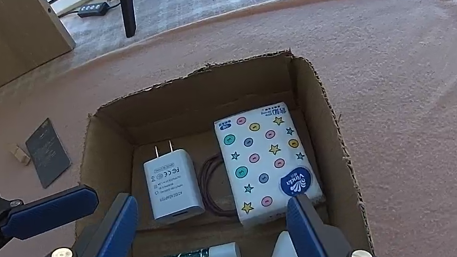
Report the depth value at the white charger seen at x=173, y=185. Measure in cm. 20.2
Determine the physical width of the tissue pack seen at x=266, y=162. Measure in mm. 53
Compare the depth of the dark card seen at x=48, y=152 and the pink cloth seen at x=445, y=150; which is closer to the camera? pink cloth
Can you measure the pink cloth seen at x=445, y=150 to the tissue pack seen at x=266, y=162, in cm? 14.9
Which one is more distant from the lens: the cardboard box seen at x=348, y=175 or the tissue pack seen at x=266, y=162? tissue pack
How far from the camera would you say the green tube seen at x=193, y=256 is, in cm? 18.5
